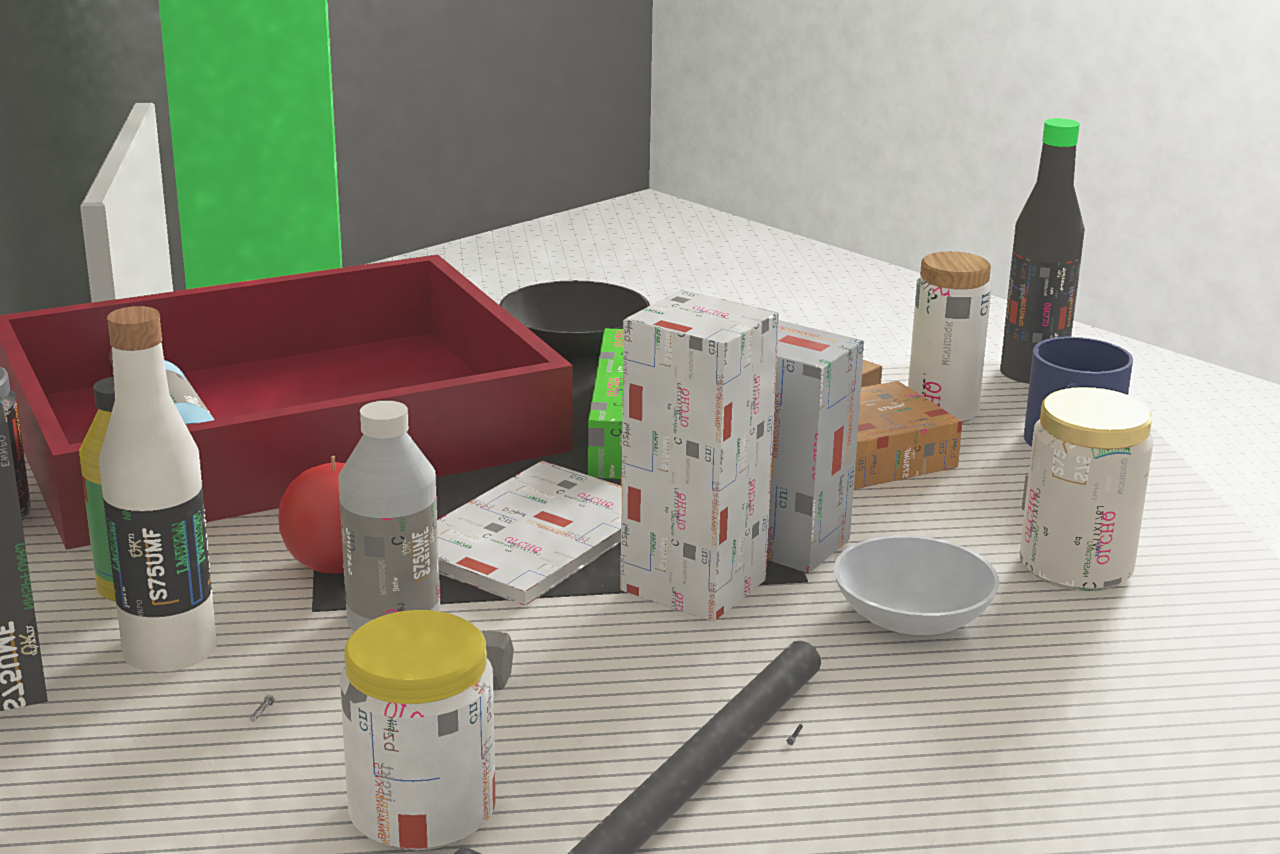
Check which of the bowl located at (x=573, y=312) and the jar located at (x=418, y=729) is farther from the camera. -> the bowl
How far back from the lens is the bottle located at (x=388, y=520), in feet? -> 3.7 feet
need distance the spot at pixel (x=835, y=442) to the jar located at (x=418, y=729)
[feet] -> 1.4 feet
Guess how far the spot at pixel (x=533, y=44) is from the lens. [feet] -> 15.1 feet
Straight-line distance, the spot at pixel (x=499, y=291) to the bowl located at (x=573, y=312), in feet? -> 8.6 feet
